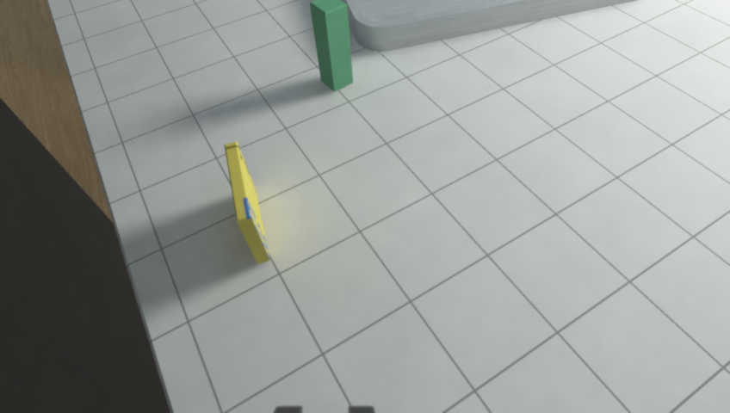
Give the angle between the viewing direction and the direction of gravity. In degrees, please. 37
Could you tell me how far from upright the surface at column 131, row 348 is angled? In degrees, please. 0
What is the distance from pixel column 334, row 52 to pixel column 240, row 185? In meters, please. 0.14
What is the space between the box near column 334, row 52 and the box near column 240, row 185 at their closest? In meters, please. 0.11
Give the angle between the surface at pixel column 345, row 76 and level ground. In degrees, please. 90
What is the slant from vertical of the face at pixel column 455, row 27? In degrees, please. 0
